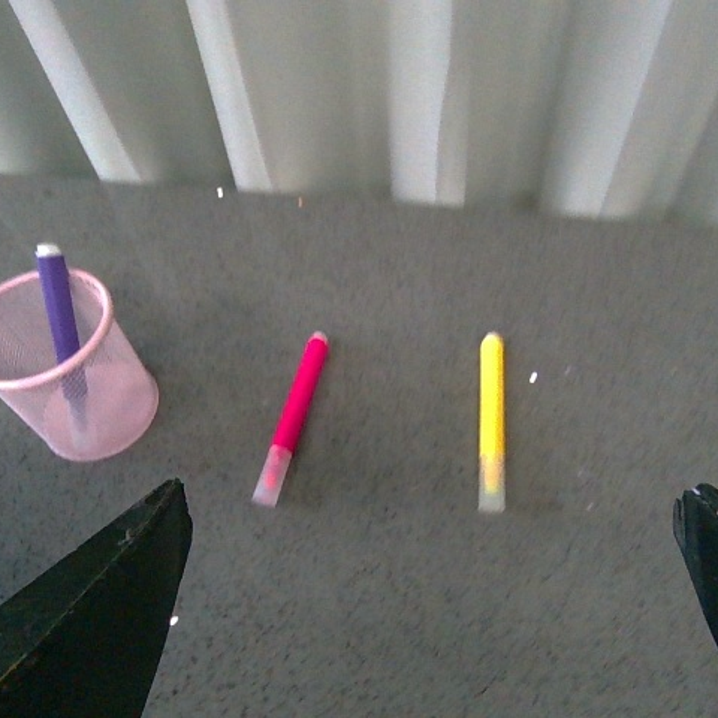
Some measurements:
(1) If the pink cup must leave the photo by the nearest side, which way does it travel, left or right?
Solution: left
(2) Which direction, left or right, do you sweep the pink cup to get it closer to the gripper, as the camera sees it?
Solution: right
